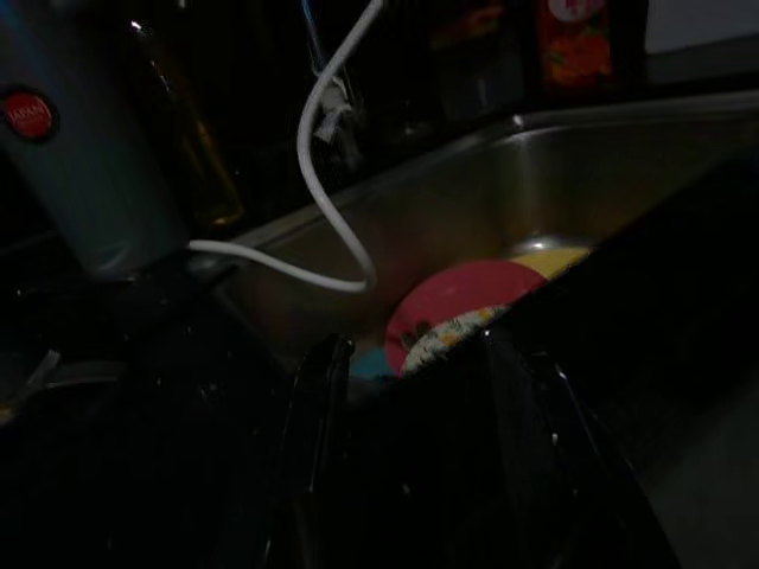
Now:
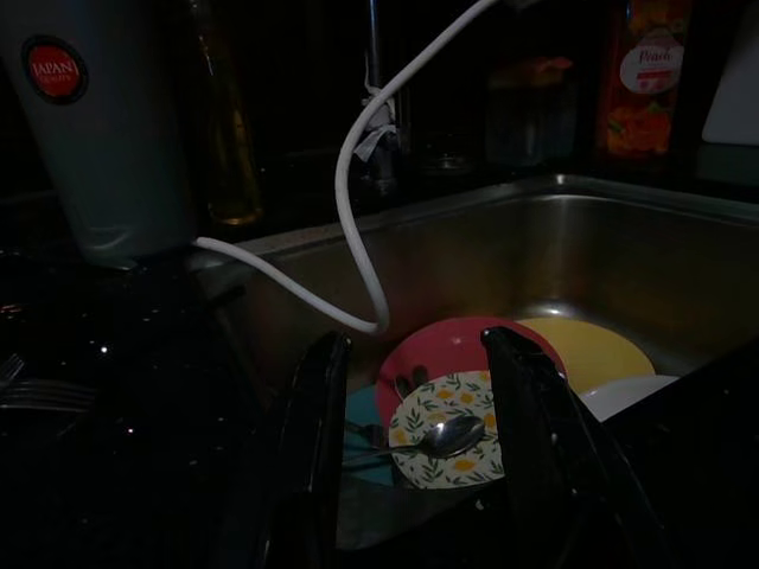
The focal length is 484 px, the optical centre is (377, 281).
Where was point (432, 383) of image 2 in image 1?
[434, 331]
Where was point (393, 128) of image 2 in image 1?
[347, 106]
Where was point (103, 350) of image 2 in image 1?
[126, 336]
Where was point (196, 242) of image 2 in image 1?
[189, 245]
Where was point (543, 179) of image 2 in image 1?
[502, 124]
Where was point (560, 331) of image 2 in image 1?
[549, 260]
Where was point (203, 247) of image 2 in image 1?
[196, 249]
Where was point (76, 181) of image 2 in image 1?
[70, 210]
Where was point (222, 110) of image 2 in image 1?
[186, 122]
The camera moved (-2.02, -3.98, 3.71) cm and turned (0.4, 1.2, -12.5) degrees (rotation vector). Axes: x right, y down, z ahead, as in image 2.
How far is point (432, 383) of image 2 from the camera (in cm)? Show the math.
Same point in image 1: (434, 331)
Lens distortion: small
With the camera's turn undone = (434, 331) rotated by (-0.4, -1.2, 12.5) degrees = (411, 344)
Parallax in y = 344 − 383 = -39 px
Pixels from centre = 344 − 281 = 63 px
Depth = (focal length × move down − pixels from centre × move ahead) ÷ parallax = (484 × (-3.98) − 63 × 3.71) ÷ (-39) = (-1926.32 − 233.73) ÷ (-39) = -2160.05 ÷ (-39) = 55.4 cm
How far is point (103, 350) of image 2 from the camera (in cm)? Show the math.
Same point in image 1: (126, 336)
Lens distortion: small
With the camera's turn undone = (126, 336) rotated by (-0.4, -1.2, 12.5) degrees = (107, 283)
Parallax in y = 283 − 350 = -67 px
Pixels from centre = 283 − 281 = 2 px
Depth = (focal length × move down − pixels from centre × move ahead) ÷ parallax = (484 × (-3.98) − 2 × 3.71) ÷ (-67) = (-1926.32 − 7.42) ÷ (-67) = -1933.74 ÷ (-67) = 28.9 cm
